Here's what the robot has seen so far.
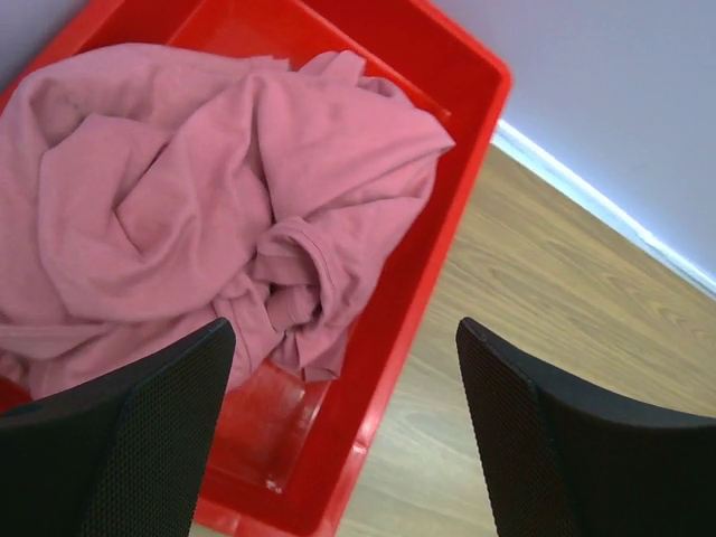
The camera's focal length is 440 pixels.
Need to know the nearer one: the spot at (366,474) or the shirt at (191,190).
shirt at (191,190)
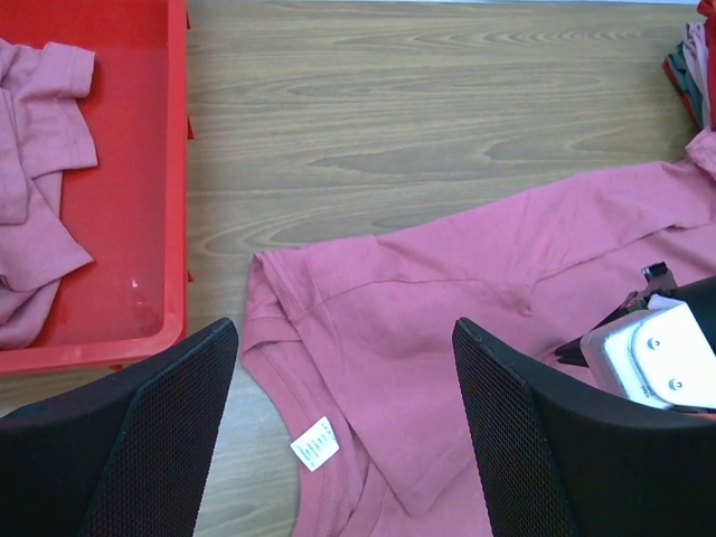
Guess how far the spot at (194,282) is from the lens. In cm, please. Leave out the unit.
36.8
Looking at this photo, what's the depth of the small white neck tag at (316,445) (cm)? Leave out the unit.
32.8
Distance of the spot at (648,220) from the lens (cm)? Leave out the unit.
46.5
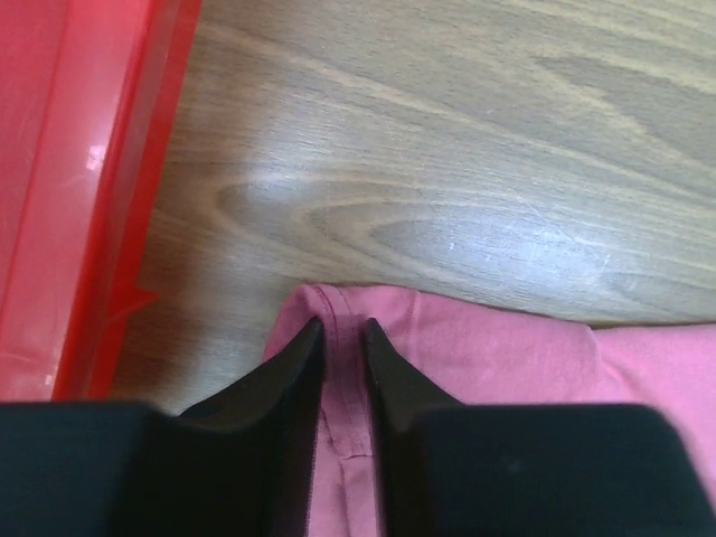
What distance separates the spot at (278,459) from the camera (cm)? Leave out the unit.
6.4
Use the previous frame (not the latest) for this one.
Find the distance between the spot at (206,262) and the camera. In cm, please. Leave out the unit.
37.7
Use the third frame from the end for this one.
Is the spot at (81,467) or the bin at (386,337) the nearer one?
spot at (81,467)
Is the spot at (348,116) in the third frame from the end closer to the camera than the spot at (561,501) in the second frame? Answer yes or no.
No
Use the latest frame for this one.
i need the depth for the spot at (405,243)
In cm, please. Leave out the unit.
16.4
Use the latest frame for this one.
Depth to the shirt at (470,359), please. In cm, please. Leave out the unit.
16.7
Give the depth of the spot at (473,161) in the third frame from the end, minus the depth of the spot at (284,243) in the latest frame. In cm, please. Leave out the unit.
21.2
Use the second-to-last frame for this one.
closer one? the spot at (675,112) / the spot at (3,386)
spot at (3,386)
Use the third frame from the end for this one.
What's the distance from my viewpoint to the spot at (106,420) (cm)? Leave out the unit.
7.7
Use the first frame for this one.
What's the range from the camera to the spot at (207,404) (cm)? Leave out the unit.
12.6
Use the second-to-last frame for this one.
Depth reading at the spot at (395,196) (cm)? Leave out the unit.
43.1
